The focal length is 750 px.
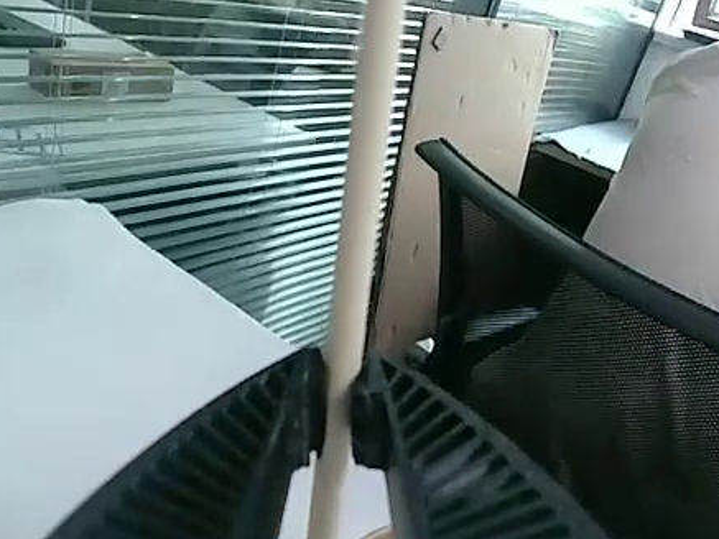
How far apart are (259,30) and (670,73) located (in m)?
0.536

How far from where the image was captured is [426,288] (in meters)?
1.344

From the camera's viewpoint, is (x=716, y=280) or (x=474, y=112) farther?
(x=474, y=112)

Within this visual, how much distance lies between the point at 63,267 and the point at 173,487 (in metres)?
0.637

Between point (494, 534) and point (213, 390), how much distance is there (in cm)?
51.6

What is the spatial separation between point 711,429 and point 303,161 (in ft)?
2.393

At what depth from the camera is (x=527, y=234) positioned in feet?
2.084

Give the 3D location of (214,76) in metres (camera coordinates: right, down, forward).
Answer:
(-0.194, -0.260, 0.991)

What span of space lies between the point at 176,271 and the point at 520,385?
379mm

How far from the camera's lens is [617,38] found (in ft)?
6.326

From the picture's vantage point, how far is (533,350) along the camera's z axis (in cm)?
78.3

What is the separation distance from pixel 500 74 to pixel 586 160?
1.203 ft

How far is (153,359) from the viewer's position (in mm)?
599

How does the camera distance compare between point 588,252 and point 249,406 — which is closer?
point 249,406

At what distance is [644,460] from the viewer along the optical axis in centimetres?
71.3

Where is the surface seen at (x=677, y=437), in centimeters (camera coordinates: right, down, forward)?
(28.4, 15.0, 67.9)

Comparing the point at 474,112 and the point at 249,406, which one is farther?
the point at 474,112

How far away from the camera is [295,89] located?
1115mm

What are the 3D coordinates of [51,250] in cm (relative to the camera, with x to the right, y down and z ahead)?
(-29.1, -1.8, 70.4)

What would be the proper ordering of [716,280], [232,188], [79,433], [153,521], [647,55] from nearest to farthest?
1. [153,521]
2. [79,433]
3. [716,280]
4. [232,188]
5. [647,55]

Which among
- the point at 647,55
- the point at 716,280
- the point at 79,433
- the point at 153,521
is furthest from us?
the point at 647,55

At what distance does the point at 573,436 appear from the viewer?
2.499 ft

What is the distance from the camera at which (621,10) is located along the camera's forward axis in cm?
188.0
